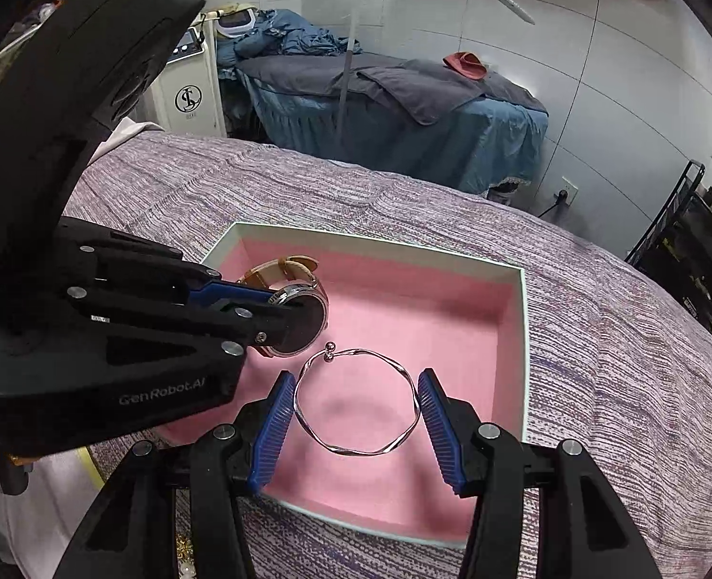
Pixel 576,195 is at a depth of 87.2 centimeters.
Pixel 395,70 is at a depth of 61.6 centimeters.
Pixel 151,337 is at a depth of 6.2 centimeters.
